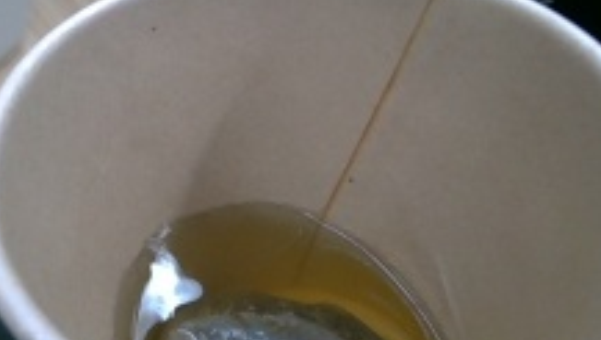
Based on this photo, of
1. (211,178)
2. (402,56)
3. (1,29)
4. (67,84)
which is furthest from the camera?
(1,29)

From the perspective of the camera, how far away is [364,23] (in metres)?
0.105

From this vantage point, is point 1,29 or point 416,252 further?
point 1,29

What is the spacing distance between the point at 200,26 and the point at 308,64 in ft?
0.081

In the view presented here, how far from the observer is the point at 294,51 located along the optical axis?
112 millimetres

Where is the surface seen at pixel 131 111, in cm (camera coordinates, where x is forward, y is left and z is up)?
(9.5, 2.7, 0.9)

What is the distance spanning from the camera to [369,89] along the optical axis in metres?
0.117

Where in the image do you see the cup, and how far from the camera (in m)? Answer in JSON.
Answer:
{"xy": [330, 194], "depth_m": 0.143}

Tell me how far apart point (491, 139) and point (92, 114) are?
0.063 metres

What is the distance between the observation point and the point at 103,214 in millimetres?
96

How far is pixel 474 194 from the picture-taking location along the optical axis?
0.359 ft

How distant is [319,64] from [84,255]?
0.181 ft

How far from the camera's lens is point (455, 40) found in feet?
0.322

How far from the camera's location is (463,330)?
0.124 metres

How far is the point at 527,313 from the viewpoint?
9.6cm

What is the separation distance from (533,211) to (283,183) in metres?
0.060

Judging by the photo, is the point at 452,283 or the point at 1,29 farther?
the point at 1,29

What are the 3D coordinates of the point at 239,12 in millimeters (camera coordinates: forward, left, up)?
(101, 10, 26)
